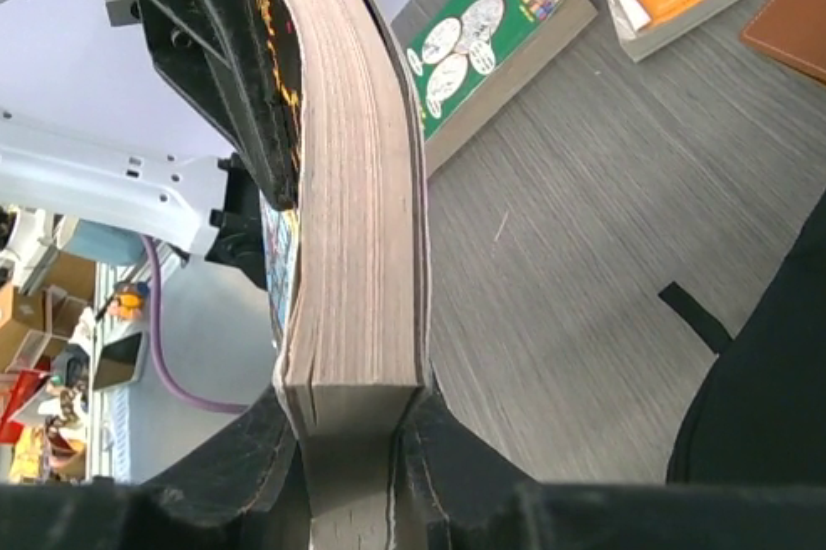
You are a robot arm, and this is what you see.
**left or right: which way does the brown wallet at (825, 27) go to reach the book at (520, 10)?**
left

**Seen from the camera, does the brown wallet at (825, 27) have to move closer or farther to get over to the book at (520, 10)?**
farther

